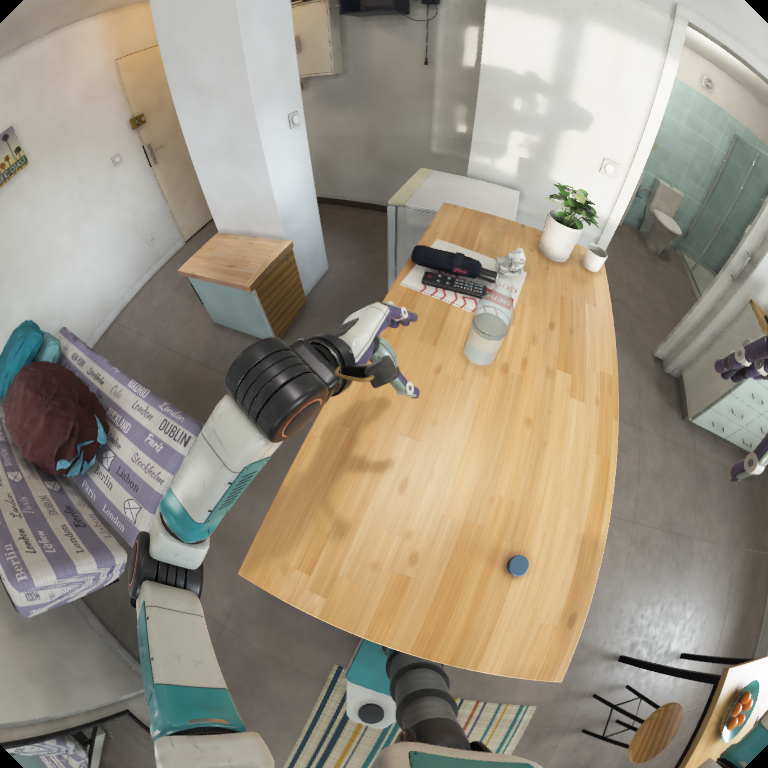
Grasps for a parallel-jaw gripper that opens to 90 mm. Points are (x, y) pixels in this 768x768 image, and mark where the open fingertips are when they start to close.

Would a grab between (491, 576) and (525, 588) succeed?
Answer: No

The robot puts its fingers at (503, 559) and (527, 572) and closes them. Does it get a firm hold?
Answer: Yes

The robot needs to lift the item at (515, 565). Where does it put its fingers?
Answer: [[513, 581], [517, 549]]

